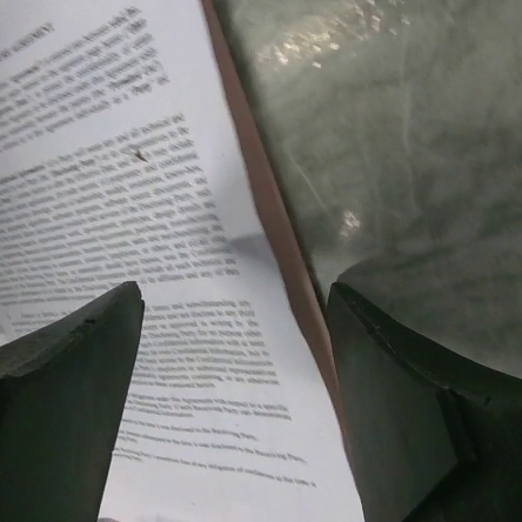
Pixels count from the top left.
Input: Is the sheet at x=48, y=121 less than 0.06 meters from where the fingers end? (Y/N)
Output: N
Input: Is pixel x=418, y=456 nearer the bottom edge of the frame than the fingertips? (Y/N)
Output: Y
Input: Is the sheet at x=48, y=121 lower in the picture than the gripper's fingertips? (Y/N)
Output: N
